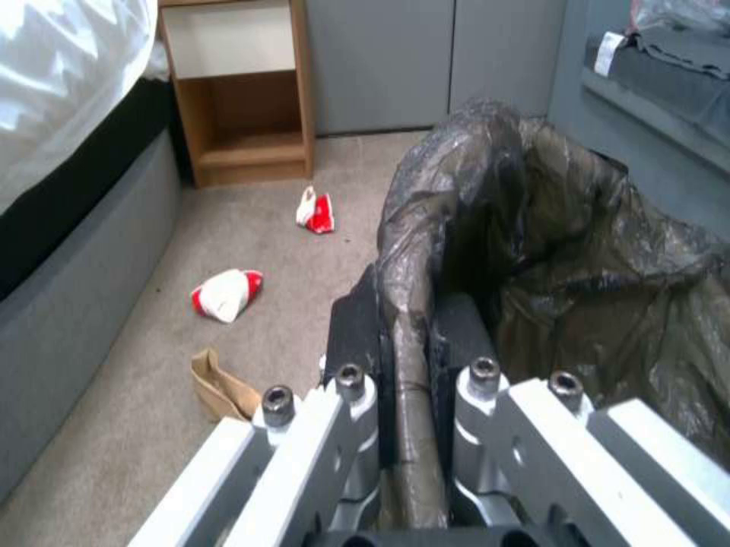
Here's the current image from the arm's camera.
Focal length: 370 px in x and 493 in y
1. What's the distance to point (125,79) from the camera position (feet)? Format: JSON
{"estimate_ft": 3}
2. Please verify whether the lens is less than 2.9 feet from point (490,83). Format: JSON
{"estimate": false}
3. Depth comparison between point (153,282) and point (344,137): which is farther? Format: JSON
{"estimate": "point (344,137)"}
4. What's the camera's distance to point (276,165) (feet)? Format: JSON
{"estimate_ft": 4}
